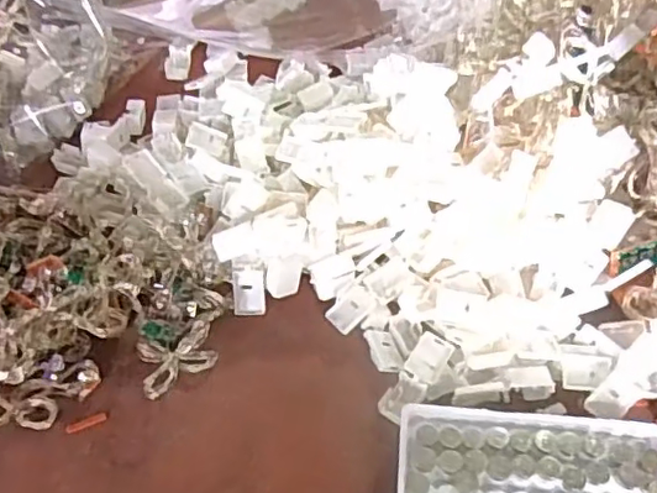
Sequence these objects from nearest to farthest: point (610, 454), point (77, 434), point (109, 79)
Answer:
point (610, 454) < point (77, 434) < point (109, 79)

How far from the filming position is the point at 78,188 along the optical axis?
0.475 meters

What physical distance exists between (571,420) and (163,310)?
0.772ft

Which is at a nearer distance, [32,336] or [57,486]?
[57,486]

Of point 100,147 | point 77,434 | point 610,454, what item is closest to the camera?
point 610,454

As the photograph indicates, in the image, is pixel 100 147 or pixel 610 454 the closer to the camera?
pixel 610 454

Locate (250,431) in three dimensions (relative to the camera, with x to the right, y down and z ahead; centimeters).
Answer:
(-4.4, 10.3, 39.0)

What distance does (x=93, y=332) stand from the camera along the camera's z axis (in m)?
0.411

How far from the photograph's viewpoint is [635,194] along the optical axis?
0.438 metres

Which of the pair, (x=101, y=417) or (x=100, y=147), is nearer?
(x=101, y=417)

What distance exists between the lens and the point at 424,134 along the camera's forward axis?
447 mm

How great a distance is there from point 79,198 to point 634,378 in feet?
1.176

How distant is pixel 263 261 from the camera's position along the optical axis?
1.436 ft

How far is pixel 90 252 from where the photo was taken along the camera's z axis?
1.431ft

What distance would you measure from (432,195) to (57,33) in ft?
1.089

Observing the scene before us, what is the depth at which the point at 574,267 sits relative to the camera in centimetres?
42.3

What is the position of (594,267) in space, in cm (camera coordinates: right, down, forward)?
(15.5, 1.3, 42.1)

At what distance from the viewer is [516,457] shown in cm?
35.0

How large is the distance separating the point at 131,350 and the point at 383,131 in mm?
209

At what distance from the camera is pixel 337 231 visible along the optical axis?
0.435 metres

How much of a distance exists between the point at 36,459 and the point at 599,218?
0.347m

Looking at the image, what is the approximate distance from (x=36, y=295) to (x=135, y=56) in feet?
0.824

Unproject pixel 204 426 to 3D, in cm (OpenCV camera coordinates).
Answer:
(-7.0, 10.1, 39.2)
